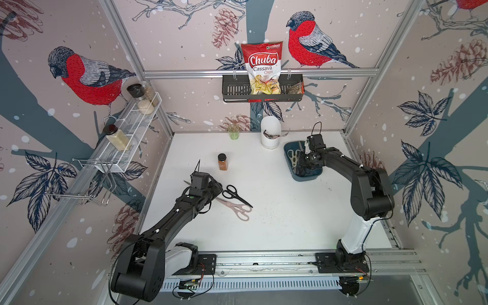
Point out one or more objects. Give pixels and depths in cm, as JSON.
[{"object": "green glass cup", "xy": [233, 135], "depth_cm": 114.7}, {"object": "red pepper spice jar", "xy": [222, 156], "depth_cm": 97.6}, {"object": "circuit board with wires", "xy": [204, 284], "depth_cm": 71.1}, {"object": "yellow spice jar on shelf", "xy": [118, 138], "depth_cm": 67.5}, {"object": "black-lid spice jar on shelf", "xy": [145, 106], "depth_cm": 84.0}, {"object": "glass jar behind on shelf", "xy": [154, 99], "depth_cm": 88.0}]
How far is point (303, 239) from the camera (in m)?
0.83
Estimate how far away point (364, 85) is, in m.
1.04
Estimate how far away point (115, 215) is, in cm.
78.2
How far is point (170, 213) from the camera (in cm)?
55.1
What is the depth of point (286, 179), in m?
1.00
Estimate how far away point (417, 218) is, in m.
0.76
